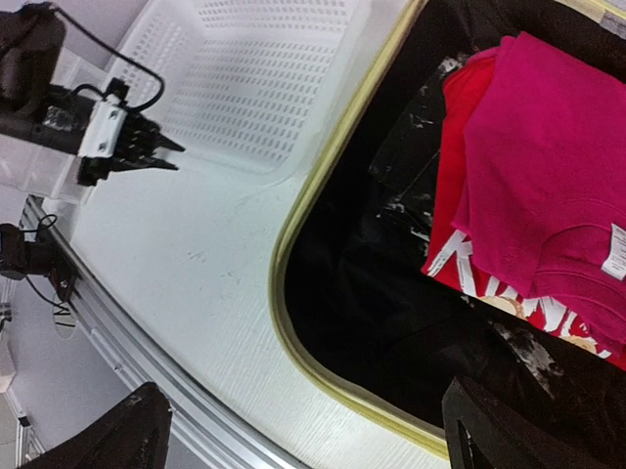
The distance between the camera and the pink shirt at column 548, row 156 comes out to 21.1 centimetres.
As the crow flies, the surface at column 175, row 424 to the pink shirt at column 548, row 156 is 51.9 centimetres.
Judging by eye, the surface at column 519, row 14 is 23.6 centimetres from the camera.
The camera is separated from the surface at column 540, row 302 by 19.9 centimetres.
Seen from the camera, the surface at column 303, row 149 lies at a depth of 38.1 centimetres.
